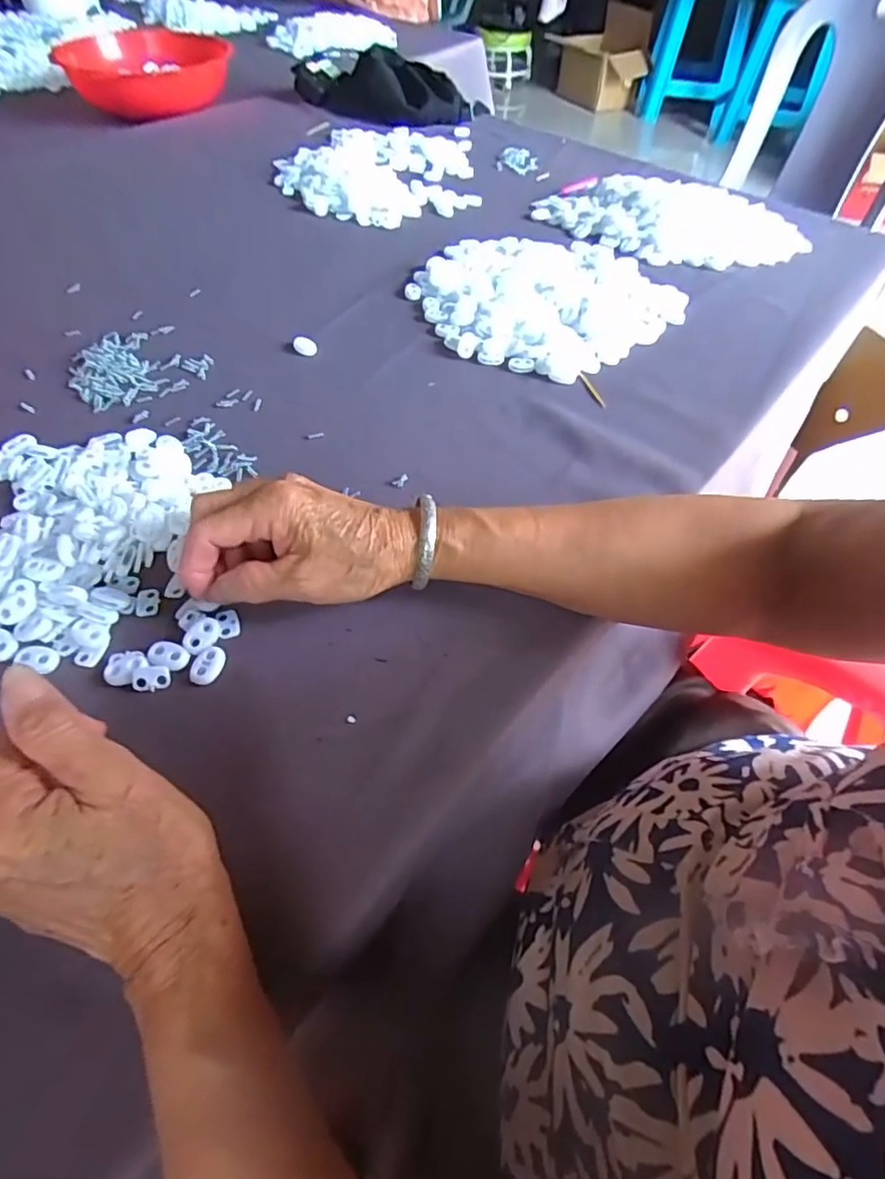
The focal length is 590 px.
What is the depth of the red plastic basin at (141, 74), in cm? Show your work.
Edge pixels: (65, 74), (232, 48)
Physical size ≈ 24.8 cm
Size in the image = √((232 - 65)² + (74 - 48)²) = 169 px
Distance = focal length · physical size / size in the image = 590 · 24.8 / 169 = 86.6 cm
